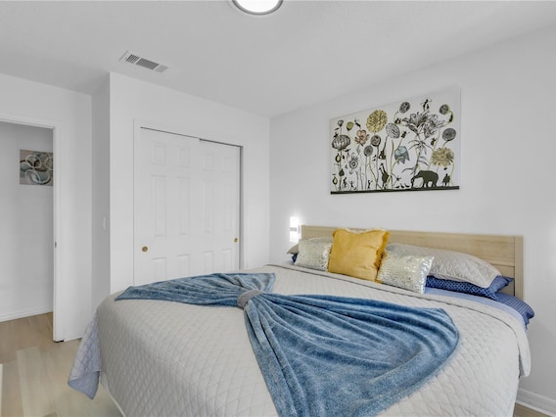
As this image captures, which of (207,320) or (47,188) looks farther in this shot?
(47,188)

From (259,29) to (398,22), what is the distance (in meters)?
0.90

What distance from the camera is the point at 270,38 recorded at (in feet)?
7.02

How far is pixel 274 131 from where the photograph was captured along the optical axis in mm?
3964

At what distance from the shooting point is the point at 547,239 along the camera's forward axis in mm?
1981

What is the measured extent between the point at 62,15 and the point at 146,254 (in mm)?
1962

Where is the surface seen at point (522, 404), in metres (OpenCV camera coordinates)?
(1.64, 1.32, 2.03)

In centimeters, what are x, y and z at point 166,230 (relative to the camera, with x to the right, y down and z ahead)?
(-113, 22, 312)

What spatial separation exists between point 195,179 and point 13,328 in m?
2.46

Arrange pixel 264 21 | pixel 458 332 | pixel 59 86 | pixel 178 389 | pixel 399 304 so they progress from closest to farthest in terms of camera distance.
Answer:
pixel 178 389 < pixel 458 332 < pixel 399 304 < pixel 264 21 < pixel 59 86

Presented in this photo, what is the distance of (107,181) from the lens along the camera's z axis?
2760 millimetres

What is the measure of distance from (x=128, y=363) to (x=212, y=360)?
631mm

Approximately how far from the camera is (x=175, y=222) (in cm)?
319

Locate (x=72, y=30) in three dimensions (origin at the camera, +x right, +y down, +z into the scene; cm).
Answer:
(-138, -119, 206)

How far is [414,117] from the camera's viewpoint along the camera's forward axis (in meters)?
2.60

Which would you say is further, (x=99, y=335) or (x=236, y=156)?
(x=236, y=156)

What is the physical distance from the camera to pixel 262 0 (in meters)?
1.72

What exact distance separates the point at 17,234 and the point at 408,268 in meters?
4.20

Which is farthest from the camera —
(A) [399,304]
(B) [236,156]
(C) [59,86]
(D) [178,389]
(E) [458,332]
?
(B) [236,156]

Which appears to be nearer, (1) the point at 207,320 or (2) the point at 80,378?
(1) the point at 207,320

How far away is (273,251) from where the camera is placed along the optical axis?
395 cm

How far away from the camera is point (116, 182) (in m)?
2.73

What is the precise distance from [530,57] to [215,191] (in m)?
2.97
